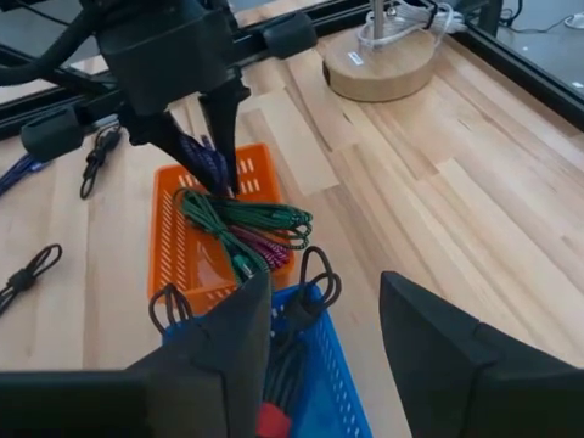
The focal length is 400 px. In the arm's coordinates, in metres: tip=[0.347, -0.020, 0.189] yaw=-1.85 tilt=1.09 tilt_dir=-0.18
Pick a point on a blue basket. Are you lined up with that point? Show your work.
Blue basket: pixel (331, 414)
Going straight down, the gripper lands at: (355, 426)
Gap right in the picture ~ -0.017 m
Gap up in the picture ~ 0.021 m
Picture right, in the arm's axes = (cos(yaw), sin(yaw)) = (cos(-1.85), sin(-1.85)) = (-0.276, -0.961)
Picture up, in the arm's axes = (-sin(yaw), cos(yaw)) = (0.961, -0.276)
Move = gap right * picture right + gap up * picture up = -0.017 * (-0.276, -0.961) + 0.021 * (0.961, -0.276) = (0.025, 0.011) m
Target = tip + move = (0.347, -0.020) + (0.025, 0.011) = (0.372, -0.009) m
Length of the move = sqrt(0.025**2 + 0.011**2) = 0.027 m
Lined up (within 0.02 m)? 0.027 >= 0.02, so no
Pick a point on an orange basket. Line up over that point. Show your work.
Orange basket: pixel (190, 263)
Going straight down, the gripper lands at: (355, 426)
Gap right in the picture ~ -0.142 m
Gap up in the picture ~ 0.156 m
Picture right, in the arm's axes = (cos(yaw), sin(yaw)) = (cos(-1.85), sin(-1.85)) = (-0.276, -0.961)
Picture up, in the arm's axes = (-sin(yaw), cos(yaw)) = (0.961, -0.276)
Move = gap right * picture right + gap up * picture up = -0.142 * (-0.276, -0.961) + 0.156 * (0.961, -0.276) = (0.189, 0.093) m
Target = tip + move = (0.347, -0.020) + (0.189, 0.093) = (0.536, 0.073) m
Length of the move = sqrt(0.189**2 + 0.093**2) = 0.211 m
Lined up already (within 0.02 m)? 0.211 >= 0.02, so no
